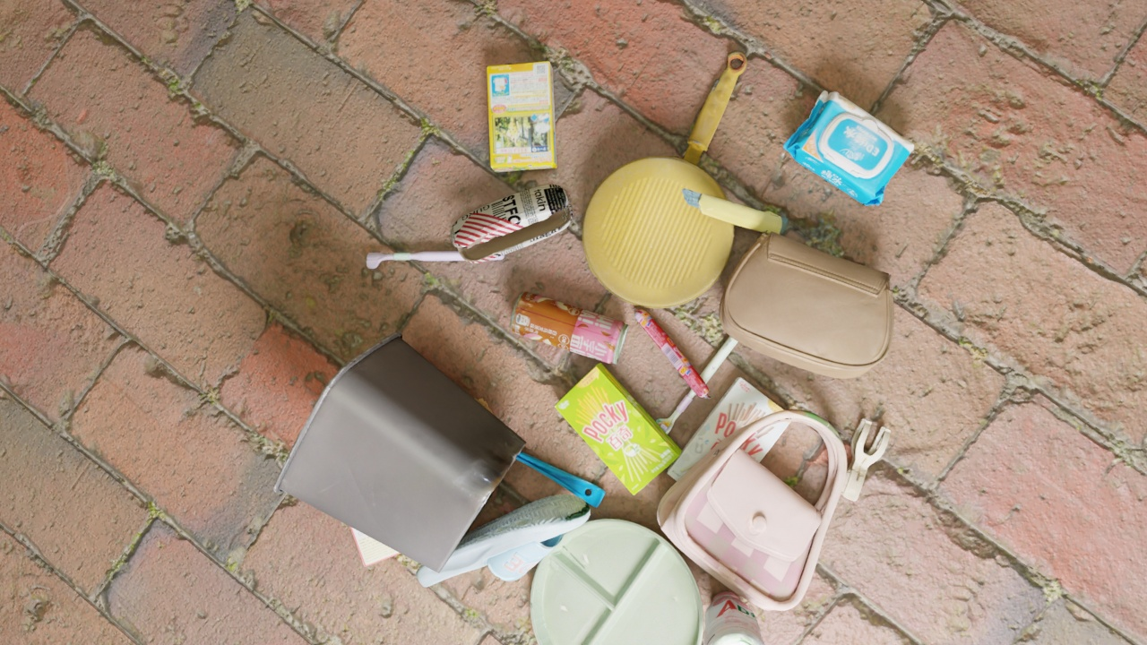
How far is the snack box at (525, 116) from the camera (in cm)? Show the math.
Opposite edges: (517, 63), (522, 171)
True size ≈ 14.4 cm
Size in pixels = sqrt((522 - 517)^2 + (171 - 63)^2) = 108 px
Focal length ≈ 820 px
Depth = focal length * true size / size in pixels = 820 * 14.4 / 108 = 109.3 cm
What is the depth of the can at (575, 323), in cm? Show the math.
Opposite edges: (512, 310), (622, 344)
True size ≈ 15.0 cm
Size in pixels = sqrt((622 - 512)^2 + (344 - 310)^2) = 115 px
Depth = focal length * true size / size in pixels = 820 * 15.0 / 115 = 107.0 cm
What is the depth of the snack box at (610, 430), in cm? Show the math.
Opposite edges: (576, 383), (658, 475)
True size ≈ 15.9 cm
Size in pixels = sqrt((658 - 576)^2 + (475 - 383)^2) = 123 px
Depth = focal length * true size / size in pixels = 820 * 15.9 / 123 = 106.0 cm
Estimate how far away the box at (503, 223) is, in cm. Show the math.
Opposite edges: (452, 245), (567, 196)
True size ≈ 16.6 cm
Size in pixels = sqrt((567 - 452)^2 + (245 - 196)^2) = 125 px
Depth = focal length * true size / size in pixels = 820 * 16.6 / 125 = 108.9 cm
